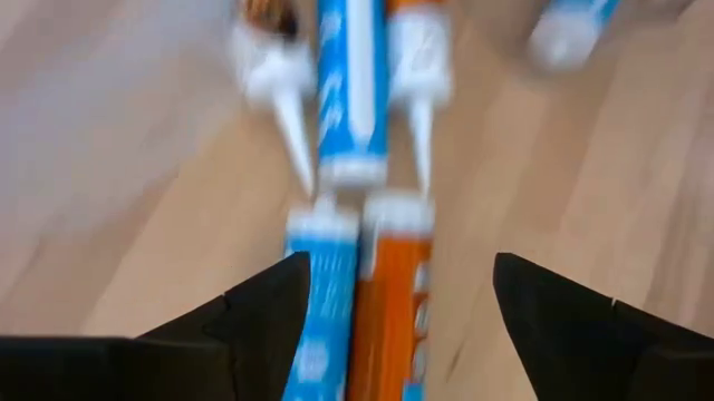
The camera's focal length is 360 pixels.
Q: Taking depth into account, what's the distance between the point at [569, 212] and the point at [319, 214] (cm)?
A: I get 22.7 centimetres.
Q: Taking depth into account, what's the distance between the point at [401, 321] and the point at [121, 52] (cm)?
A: I get 27.4 centimetres.
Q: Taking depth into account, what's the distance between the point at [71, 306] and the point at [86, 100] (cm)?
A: I get 14.2 centimetres.
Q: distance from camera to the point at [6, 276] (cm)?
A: 23.0 centimetres or so.
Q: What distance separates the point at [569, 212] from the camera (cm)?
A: Looks like 31.6 centimetres.
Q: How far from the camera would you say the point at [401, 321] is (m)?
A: It's 0.224 metres away.
